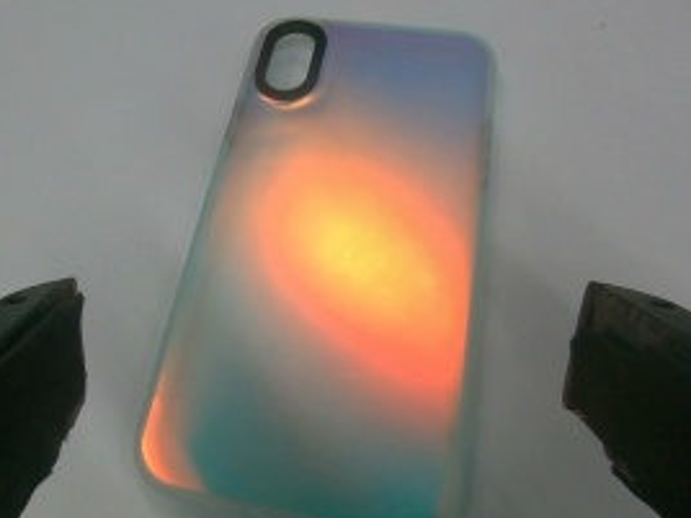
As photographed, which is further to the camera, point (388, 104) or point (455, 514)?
point (388, 104)

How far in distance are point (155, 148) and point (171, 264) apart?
0.130 ft

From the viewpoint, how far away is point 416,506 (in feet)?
0.417

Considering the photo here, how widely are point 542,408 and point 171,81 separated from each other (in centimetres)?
14.4

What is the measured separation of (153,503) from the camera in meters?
0.125

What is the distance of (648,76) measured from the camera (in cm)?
18.5

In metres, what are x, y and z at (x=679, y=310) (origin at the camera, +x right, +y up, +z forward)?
(0.046, -0.007, 0.085)

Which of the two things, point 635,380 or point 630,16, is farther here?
point 630,16

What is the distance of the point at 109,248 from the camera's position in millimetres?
151

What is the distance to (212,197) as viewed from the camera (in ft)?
0.509

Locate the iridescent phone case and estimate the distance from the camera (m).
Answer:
(341, 279), 0.145 m

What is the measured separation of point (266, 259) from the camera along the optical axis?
146 mm

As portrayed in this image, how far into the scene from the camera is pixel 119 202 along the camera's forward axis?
15.8 cm

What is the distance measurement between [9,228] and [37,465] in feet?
0.368

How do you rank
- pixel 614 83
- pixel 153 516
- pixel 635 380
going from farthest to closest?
pixel 614 83 > pixel 153 516 > pixel 635 380

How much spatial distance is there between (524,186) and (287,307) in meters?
0.076

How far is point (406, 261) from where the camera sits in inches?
5.81

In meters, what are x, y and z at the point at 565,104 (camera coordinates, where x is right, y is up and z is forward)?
(0.065, 0.046, 0.179)
